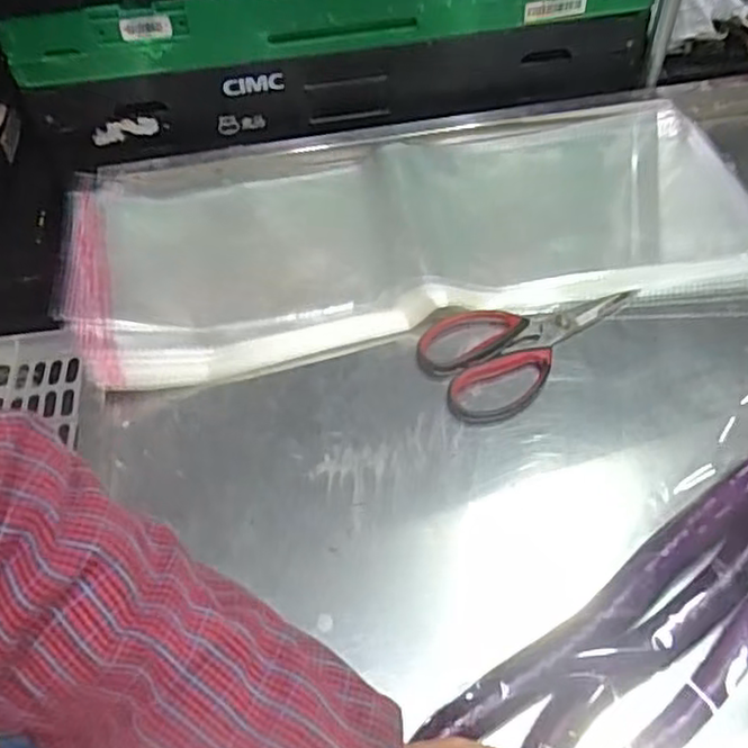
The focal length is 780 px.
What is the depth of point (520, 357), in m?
0.601
